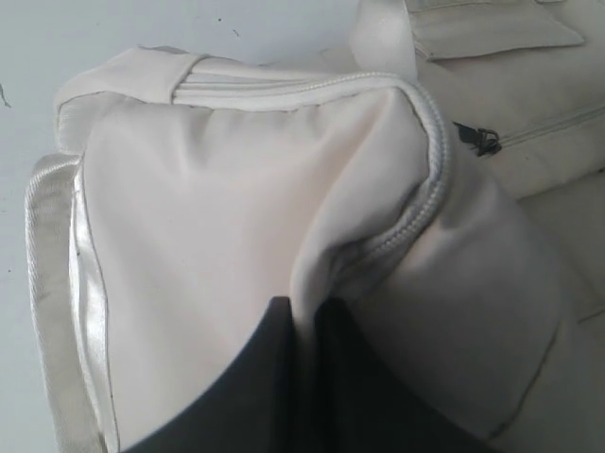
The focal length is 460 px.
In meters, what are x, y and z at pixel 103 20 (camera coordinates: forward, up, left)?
(0.305, 0.121, 0.128)

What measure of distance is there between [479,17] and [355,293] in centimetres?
27.3

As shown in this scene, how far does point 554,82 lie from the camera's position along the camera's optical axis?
0.312 meters

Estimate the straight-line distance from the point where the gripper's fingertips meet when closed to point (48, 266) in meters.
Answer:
0.207

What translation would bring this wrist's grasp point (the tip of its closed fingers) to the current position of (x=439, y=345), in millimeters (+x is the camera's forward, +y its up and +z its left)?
(8, -6, -36)

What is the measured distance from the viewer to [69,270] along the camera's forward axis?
0.270m

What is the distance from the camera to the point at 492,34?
0.317m

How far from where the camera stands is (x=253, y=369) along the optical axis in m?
0.082

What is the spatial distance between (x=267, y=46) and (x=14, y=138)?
165 millimetres

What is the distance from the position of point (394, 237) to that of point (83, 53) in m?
0.262

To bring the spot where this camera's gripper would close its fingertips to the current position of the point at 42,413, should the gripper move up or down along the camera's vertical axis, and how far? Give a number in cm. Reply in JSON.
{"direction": "down", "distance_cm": 7.6}

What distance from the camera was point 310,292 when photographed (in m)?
0.107

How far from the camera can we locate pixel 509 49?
31.5cm

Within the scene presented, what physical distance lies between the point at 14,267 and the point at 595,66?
38.4 cm

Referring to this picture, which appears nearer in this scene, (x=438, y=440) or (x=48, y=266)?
(x=438, y=440)

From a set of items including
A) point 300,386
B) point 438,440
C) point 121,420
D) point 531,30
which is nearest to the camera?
point 438,440

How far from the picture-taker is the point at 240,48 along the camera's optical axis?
0.315m

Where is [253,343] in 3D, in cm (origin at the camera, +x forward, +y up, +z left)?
(9.1, -2.7, 0.9)

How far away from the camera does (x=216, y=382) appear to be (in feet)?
0.258

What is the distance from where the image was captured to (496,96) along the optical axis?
0.306 meters

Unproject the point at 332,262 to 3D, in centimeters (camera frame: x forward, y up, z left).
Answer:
(11.3, -1.4, -0.8)

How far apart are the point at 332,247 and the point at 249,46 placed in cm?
23.9

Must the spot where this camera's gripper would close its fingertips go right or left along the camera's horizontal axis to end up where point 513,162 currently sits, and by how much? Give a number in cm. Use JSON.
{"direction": "right", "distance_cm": 12.9}

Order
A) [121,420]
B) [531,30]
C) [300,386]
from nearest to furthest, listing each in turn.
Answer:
[300,386] < [121,420] < [531,30]

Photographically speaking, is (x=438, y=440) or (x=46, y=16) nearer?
(x=438, y=440)
